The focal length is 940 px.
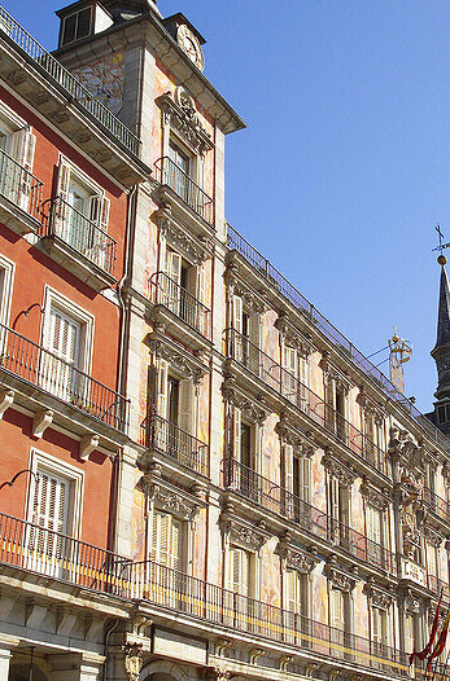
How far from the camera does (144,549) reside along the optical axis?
795 inches

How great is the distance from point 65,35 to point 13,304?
38.1 ft

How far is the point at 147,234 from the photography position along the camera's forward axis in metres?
23.2

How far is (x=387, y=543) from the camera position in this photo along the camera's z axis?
34471 millimetres

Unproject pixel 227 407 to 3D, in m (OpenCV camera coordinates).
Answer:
(0.08, 1.81, 25.30)

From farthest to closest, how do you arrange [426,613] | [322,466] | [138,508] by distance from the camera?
[426,613] → [322,466] → [138,508]

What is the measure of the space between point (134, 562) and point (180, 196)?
33.8 feet

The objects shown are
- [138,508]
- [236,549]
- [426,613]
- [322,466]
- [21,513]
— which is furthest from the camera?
[426,613]

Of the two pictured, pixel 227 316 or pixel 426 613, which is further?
pixel 426 613

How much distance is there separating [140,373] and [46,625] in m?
6.64

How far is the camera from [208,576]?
22162 millimetres

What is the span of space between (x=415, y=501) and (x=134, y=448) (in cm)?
1997

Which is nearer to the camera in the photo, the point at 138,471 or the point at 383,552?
the point at 138,471

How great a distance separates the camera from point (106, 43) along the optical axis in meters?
25.8

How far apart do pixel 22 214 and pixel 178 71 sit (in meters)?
9.42

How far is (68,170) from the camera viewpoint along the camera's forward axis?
2115 centimetres

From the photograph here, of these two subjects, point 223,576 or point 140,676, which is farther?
point 223,576

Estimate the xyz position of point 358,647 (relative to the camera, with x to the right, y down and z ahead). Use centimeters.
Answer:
(434, 1007, 2980)

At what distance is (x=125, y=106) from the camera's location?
2476cm

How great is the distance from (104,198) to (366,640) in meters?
17.4

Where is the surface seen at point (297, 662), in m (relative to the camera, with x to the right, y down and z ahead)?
(1.98, 8.91, 25.28)

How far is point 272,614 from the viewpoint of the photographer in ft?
81.7

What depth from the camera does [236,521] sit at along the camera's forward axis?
24.1 m
